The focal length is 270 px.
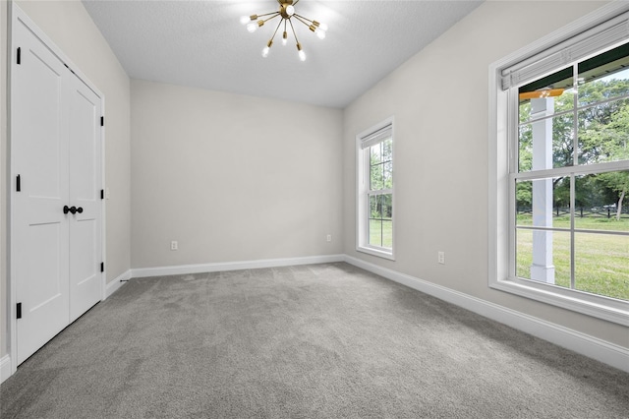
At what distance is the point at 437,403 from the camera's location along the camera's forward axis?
128 centimetres

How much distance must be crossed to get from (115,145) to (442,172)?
3.70 metres

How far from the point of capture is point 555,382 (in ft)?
4.74

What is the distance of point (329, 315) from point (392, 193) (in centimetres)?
187

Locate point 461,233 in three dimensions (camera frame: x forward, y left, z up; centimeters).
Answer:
(262, -141, -23)

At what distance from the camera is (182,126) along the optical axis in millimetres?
3980

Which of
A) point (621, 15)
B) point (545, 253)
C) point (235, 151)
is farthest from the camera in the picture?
point (235, 151)

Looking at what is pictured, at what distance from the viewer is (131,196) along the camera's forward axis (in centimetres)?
375

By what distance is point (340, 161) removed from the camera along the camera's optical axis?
4.94m

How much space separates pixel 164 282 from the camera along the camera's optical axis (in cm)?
348

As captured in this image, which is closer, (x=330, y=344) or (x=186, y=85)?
(x=330, y=344)

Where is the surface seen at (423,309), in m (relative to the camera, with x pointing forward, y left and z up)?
(2.51, -1.00, -0.92)

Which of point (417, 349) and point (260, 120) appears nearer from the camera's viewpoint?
point (417, 349)

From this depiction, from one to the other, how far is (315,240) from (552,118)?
345 cm

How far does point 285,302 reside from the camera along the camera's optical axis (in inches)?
107

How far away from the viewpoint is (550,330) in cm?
189

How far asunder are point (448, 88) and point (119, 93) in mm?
3799

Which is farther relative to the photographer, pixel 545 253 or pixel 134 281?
pixel 134 281

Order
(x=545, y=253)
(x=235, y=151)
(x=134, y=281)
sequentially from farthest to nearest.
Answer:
(x=235, y=151), (x=134, y=281), (x=545, y=253)

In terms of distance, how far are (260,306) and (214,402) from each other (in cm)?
133

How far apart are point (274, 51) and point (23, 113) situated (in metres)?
2.33

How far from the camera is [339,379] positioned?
146 cm

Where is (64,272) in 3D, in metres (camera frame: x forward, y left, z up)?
(2.08, 1.91, -0.48)
